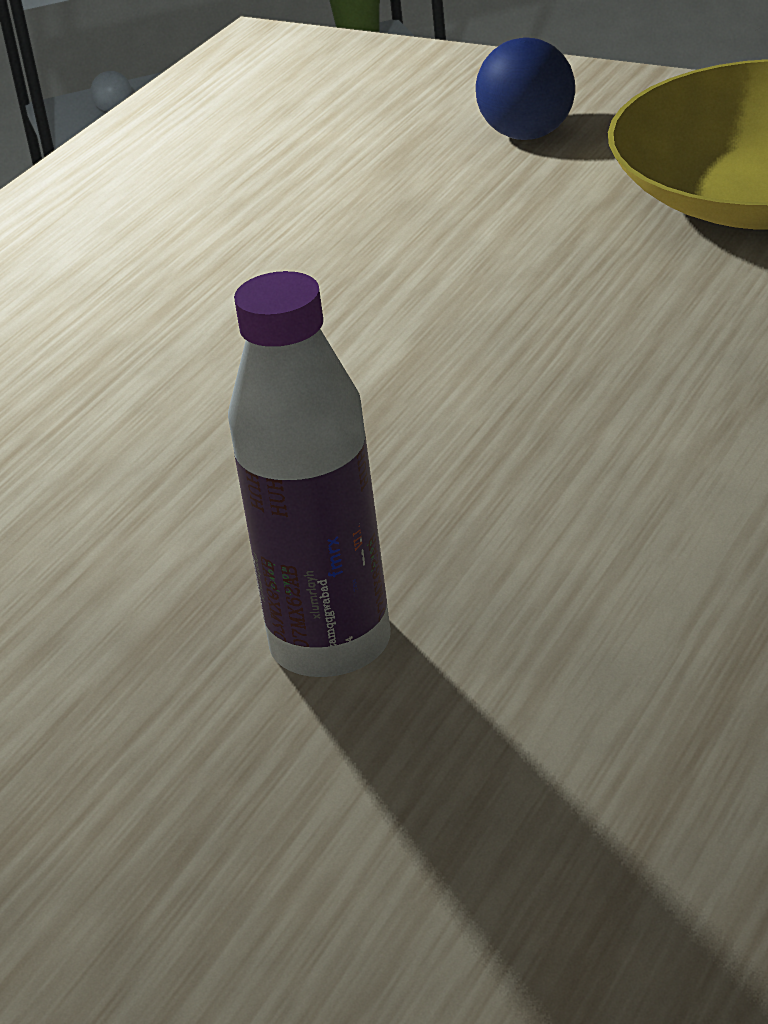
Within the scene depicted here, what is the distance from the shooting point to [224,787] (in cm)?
71.0

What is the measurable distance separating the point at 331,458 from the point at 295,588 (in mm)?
59

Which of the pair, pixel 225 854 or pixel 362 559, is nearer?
pixel 225 854

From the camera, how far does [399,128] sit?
114.8 cm

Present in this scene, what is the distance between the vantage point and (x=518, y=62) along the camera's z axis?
108.0cm

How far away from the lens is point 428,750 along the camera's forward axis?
0.715 meters

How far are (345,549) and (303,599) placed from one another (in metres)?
0.027

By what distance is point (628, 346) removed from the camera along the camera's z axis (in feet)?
3.039

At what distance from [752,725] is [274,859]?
18.0 centimetres

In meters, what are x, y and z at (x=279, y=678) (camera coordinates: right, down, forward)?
(-0.041, 0.065, 0.756)

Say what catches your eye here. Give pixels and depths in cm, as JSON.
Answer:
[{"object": "bottle", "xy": [305, 483], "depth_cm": 70.0}]

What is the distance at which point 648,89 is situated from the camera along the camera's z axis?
1.070m

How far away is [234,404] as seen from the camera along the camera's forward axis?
0.701 meters

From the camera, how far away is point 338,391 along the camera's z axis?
0.694m

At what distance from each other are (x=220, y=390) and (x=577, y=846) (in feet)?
1.137

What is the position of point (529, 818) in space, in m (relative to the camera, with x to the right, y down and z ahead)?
(0.051, 0.107, 0.681)

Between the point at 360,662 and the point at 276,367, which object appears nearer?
the point at 276,367

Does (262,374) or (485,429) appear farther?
(485,429)
